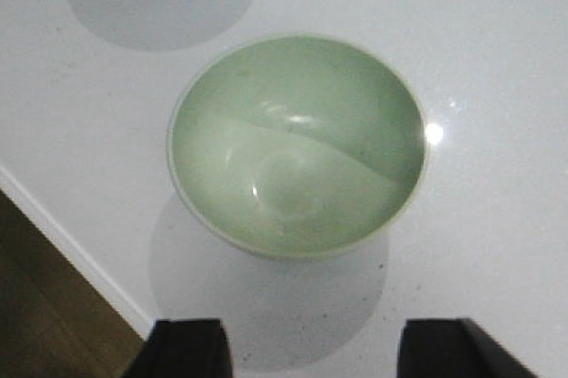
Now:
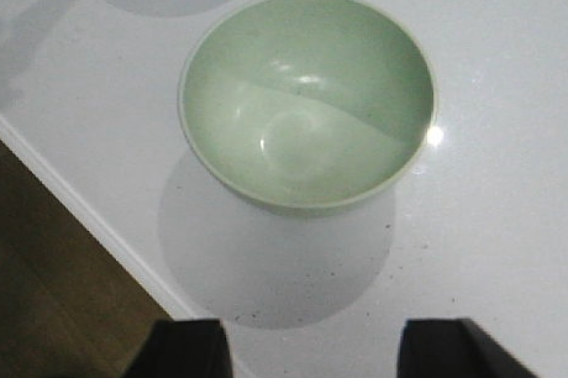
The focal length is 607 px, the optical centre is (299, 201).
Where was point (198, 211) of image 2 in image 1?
[190, 252]
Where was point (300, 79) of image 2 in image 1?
[292, 118]
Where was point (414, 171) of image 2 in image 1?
[407, 212]
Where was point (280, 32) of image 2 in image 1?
[271, 72]
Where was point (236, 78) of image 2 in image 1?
[227, 119]
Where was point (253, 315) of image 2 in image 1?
[246, 359]
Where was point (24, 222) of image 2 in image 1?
[21, 231]
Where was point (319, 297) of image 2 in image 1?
[311, 339]
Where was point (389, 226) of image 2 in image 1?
[381, 266]
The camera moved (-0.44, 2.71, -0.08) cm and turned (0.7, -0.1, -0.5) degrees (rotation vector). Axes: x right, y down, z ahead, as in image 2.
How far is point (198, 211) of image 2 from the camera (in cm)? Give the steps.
Same point in image 1: (190, 252)
Lens distortion: small
Corrected for the turn = (190, 252) rotated by (-0.7, 0.1, 0.5) degrees = (191, 259)
Parallax in y = 259 - 211 = 48 px
Pixels from centre = 259 - 201 = 58 px
Depth = (focal length · move down - pixels from centre · move ahead) / parallax = (607 · 2.71 - 58 · (-0.08)) / 48 = (1644.97 - (-4.64)) / 48 = 1649.61 / 48 = 34.4 cm
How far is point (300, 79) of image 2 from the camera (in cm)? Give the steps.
Same point in image 1: (292, 118)
Lens distortion: small
Corrected for the turn = (292, 118) rotated by (-0.7, 0.1, 0.5) degrees = (294, 125)
Parallax in y = 125 - 79 = 46 px
Pixels from centre = 125 - 201 = -76 px
Depth = (focal length · move down - pixels from centre · move ahead) / parallax = (607 · 2.71 - (-76) · (-0.08)) / 46 = (1644.97 - 6.08) / 46 = 1638.89 / 46 = 35.6 cm
